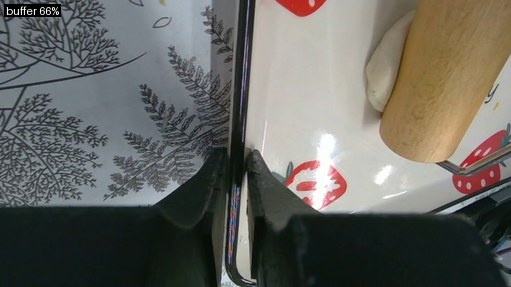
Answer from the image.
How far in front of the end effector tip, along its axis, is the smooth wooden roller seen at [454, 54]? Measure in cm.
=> 2.6
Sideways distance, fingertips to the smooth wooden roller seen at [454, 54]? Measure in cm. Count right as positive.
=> 9.6
